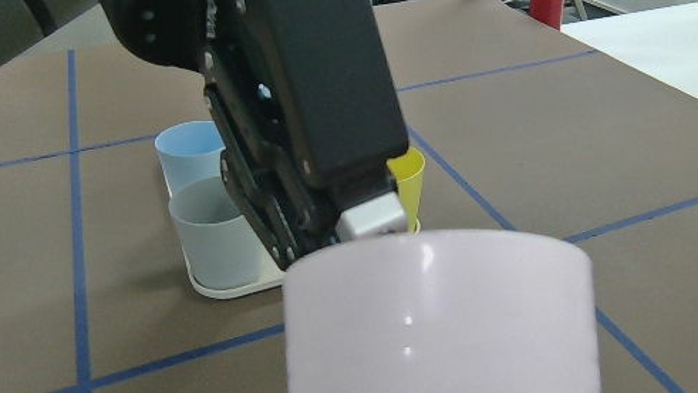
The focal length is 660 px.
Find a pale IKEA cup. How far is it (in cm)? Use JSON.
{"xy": [441, 348], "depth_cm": 13.7}
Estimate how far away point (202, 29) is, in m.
0.231
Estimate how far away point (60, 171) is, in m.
0.771
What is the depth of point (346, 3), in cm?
18.7
